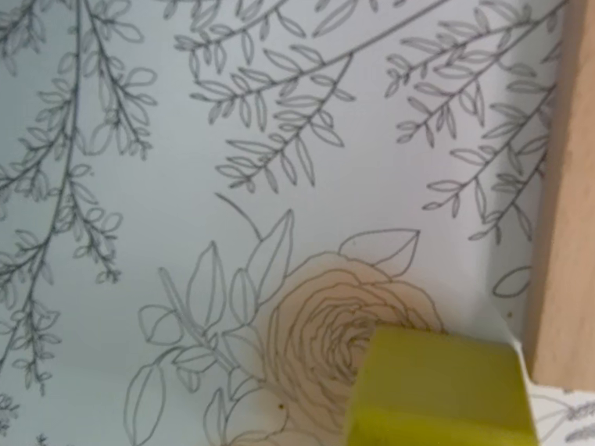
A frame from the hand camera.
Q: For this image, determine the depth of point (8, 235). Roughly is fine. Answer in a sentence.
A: The range from the camera to point (8, 235) is 5 in.
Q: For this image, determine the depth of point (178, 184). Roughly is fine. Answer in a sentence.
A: The range from the camera to point (178, 184) is 4 in.
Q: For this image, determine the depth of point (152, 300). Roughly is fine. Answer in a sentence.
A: The range from the camera to point (152, 300) is 5 in.
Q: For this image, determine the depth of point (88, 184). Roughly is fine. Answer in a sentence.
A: The range from the camera to point (88, 184) is 5 in.
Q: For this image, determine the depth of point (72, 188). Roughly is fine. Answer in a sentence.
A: The range from the camera to point (72, 188) is 5 in.
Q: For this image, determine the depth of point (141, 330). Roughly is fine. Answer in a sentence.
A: The range from the camera to point (141, 330) is 5 in.
